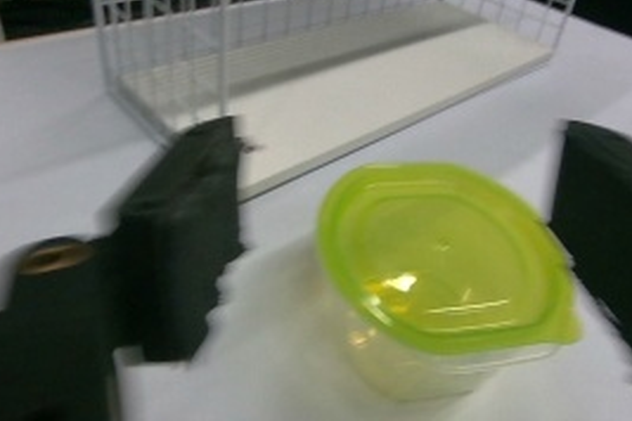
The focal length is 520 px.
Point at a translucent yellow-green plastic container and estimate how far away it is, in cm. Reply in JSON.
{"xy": [446, 263], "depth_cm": 20.2}
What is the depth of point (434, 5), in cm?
59.9
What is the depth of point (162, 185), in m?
0.067
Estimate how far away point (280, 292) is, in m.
0.254
